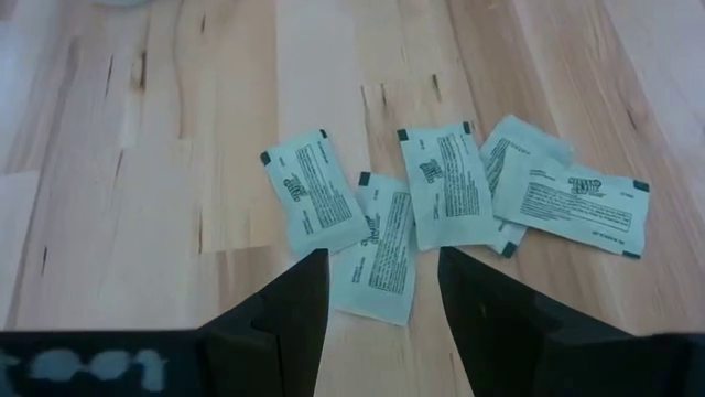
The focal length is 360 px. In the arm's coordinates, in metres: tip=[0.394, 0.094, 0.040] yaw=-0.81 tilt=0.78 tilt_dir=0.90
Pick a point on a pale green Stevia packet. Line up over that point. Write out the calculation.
Pale green Stevia packet: at (376, 265)
Going straight down, the gripper lands at: (393, 288)
Offset right in the picture ≈ -0.007 m
Offset up in the picture ≈ 0.010 m
Picture right, in the arm's axes = (cos(yaw), sin(yaw)) = (cos(-0.81), sin(-0.81)) = (0.689, -0.724)
Picture up, in the arm's axes = (-sin(yaw), cos(yaw)) = (0.724, 0.689)
Move = offset right · picture right + offset up · picture up = -0.007 · (0.689, -0.724) + 0.010 · (0.724, 0.689) = (0.002, 0.012) m
Goal = tip + move = (0.394, 0.094) + (0.002, 0.012) = (0.396, 0.106) m
Distance to move = √(0.002² + 0.012²) = 0.012 m
Lined up before moving (within 0.02 m)? 0.012 < 0.02, so yes
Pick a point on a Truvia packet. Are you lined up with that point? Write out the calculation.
Truvia packet: at (326, 225)
Going straight down, the gripper lands at: (393, 288)
Offset right in the picture ≈ -0.028 m
Offset up in the picture ≈ 0.028 m
Picture right, in the arm's axes = (cos(yaw), sin(yaw)) = (cos(-0.81), sin(-0.81)) = (0.689, -0.724)
Picture up, in the arm's axes = (-sin(yaw), cos(yaw)) = (0.724, 0.689)
Move = offset right · picture right + offset up · picture up = -0.028 · (0.689, -0.724) + 0.028 · (0.724, 0.689) = (0.001, 0.040) m
Goal = tip + move = (0.394, 0.094) + (0.001, 0.040) = (0.395, 0.134) m
Distance to move = √(0.001² + 0.040²) = 0.040 m
Lined up (within 0.02 m)? 0.040 ≥ 0.02, so no
